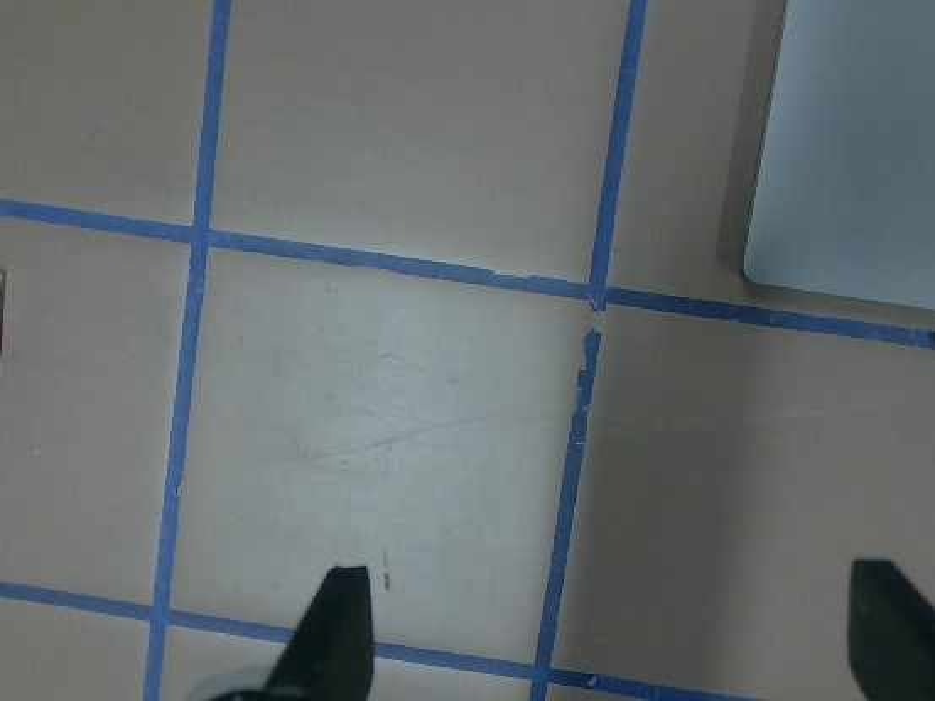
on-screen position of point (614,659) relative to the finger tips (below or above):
below
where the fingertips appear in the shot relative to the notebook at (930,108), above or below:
below
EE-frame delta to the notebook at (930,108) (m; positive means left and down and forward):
[-0.204, -0.134, 0.291]
